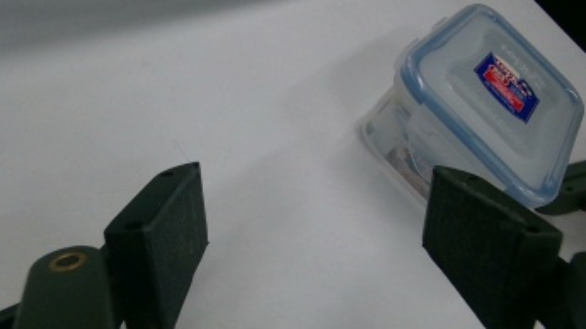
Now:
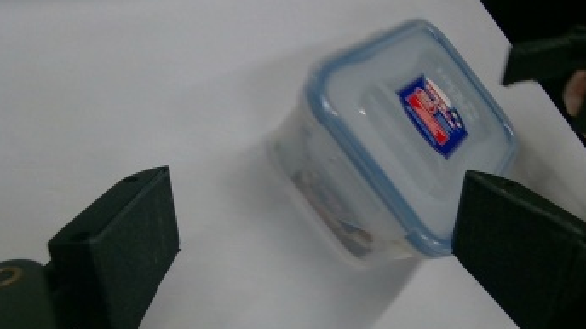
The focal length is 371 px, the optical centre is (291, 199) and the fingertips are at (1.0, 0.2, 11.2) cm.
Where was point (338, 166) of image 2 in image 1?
[437, 137]
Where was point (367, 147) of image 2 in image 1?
[461, 118]
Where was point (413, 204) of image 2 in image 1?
[507, 162]
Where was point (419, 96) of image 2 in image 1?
[493, 71]
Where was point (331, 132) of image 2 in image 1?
[430, 108]
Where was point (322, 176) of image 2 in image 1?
[419, 149]
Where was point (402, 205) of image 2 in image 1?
[499, 164]
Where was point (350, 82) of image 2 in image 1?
[436, 65]
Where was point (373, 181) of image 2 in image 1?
[471, 146]
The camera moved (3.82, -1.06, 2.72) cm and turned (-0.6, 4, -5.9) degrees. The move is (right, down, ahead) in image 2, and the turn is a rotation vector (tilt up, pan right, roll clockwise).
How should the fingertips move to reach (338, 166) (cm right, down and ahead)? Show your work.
In image 1: (437, 137)
Lens distortion: small
With the camera's turn undone = (437, 137) rotated by (0.6, -4, 5.9) degrees = (414, 148)
Parallax in x = 414 − 338 = 76 px
Pixels from centre = 414 − 291 = 123 px
Depth = (focal length × move right − pixels from centre × move ahead) / parallax = (371 × 3.82 − 123 × 2.72) / 76 = (1417.22 − 334.56) / 76 = 1082.66 / 76 = 14.2 cm
Right of the camera = (x − centre x) × depth / focal length = (338 − 291) × 14.2 / 371 = 1.8 cm
Down from the camera = (y − centre y) × depth / focal length = (166 − 199) × 14.2 / 371 = -1.3 cm
Offset = (right, down, depth) − fingertips = (1.8, -1.3, 14.2) − (1.0, 0.2, 11.2) = (0.8, -1.5, 3.0) cm
Would closing now pinch that exact spot? no
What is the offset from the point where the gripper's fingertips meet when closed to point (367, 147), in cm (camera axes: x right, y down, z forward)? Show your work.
In image 1: (461, 118)
Lens distortion: small
With the camera's turn undone = (461, 118) rotated by (0.6, -4, 5.9) degrees = (438, 132)
Parallax in x = 438 − 367 = 71 px
Pixels from centre = 438 − 291 = 147 px
Depth = (focal length × move right − pixels from centre × move ahead) / parallax = (371 × 3.82 − 147 × 2.72) / 71 = (1417.22 − 399.84) / 71 = 1017.38 / 71 = 14.3 cm
Right of the camera = (x − centre x) × depth / focal length = (367 − 291) × 14.3 / 371 = 2.9 cm
Down from the camera = (y − centre y) × depth / focal length = (147 − 199) × 14.3 / 371 = -2.0 cm
Offset = (right, down, depth) − fingertips = (2.9, -2.0, 14.3) − (1.0, 0.2, 11.2) = (1.9, -2.2, 3.1) cm
Would closing now pinch that exact spot? no
